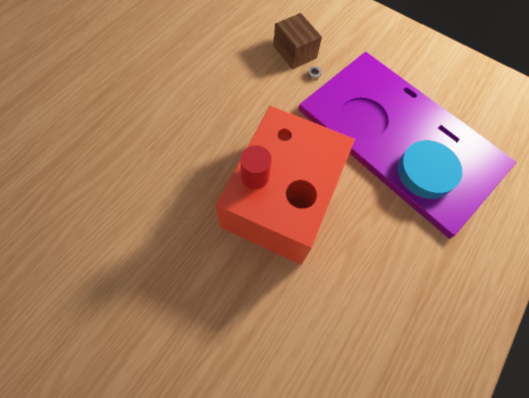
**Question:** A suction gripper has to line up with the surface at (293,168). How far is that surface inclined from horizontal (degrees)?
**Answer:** Around 0°.

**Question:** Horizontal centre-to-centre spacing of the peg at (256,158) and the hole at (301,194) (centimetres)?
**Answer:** Around 3.7 cm.

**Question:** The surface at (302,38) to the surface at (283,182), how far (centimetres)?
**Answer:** Around 16.8 cm.

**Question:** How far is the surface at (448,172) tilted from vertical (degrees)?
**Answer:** Around 90°.

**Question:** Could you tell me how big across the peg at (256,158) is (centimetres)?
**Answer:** Around 2.1 cm.

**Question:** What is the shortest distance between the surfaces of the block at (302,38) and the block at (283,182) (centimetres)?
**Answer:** Around 8.7 cm.

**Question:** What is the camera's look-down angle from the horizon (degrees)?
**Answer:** Around 68°.

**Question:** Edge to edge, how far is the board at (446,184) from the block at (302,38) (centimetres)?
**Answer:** Around 3.2 cm.

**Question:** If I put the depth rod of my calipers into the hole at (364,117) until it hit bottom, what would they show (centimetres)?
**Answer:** Around 0.4 cm.

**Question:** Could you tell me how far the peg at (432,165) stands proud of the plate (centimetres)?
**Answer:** Around 1.4 cm.

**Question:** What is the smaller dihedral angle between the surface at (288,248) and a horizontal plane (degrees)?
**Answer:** Around 90°.

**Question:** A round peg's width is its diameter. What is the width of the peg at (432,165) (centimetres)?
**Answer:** Around 5.1 cm.

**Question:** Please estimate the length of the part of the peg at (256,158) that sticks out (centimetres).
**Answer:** Around 2.8 cm.

